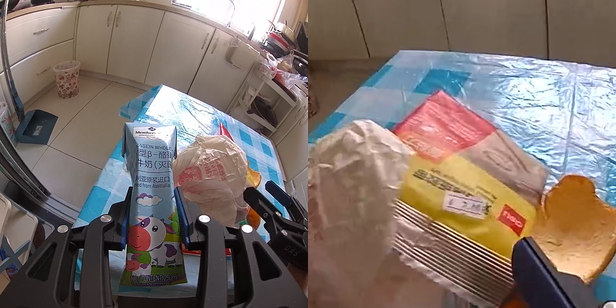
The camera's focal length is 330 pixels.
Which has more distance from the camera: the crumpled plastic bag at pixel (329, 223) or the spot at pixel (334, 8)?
spot at pixel (334, 8)

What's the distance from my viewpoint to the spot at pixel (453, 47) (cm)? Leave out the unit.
119.1

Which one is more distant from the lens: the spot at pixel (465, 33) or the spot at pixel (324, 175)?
spot at pixel (465, 33)

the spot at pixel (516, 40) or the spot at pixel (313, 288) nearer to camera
spot at pixel (313, 288)

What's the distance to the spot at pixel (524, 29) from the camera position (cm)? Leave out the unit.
105.2

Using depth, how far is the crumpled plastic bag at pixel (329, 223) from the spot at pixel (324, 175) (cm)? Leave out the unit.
2.2

